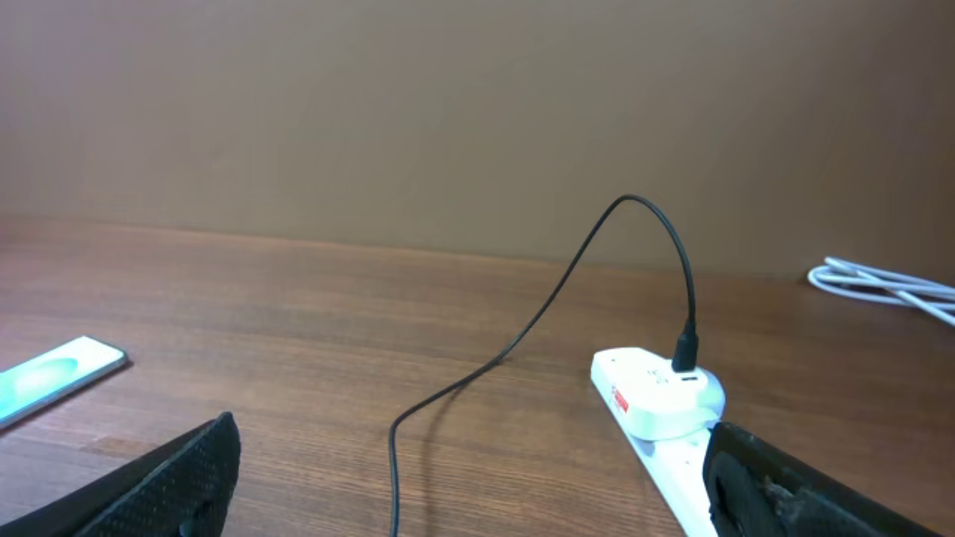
[request] Is the phone right of the gripper or left of it? Tell me briefly.
[reply] That's left.
[request] please estimate depth for the phone
Measure in cm. Tell me briefly.
[reply] 38.4 cm, roughly.
